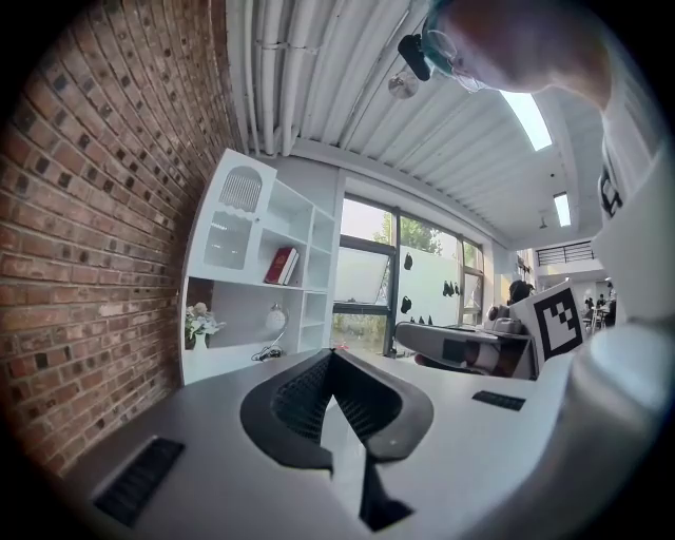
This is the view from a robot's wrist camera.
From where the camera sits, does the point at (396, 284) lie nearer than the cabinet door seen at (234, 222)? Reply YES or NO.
NO

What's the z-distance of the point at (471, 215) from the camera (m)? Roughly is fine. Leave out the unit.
2.5

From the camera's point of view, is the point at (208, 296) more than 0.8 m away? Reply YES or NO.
YES

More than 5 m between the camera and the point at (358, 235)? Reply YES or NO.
NO

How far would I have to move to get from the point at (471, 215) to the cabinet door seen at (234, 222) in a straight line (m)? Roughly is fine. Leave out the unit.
3.7

